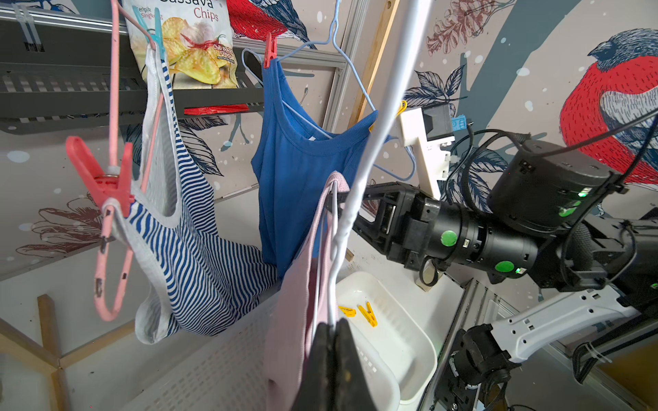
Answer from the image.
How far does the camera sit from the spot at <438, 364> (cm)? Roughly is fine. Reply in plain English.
The depth is 54 cm.
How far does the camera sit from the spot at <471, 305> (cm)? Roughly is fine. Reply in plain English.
The depth is 69 cm.
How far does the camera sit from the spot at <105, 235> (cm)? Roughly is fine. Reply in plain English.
The depth is 13 cm.
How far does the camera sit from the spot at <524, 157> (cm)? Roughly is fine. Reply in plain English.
The depth is 20 cm.
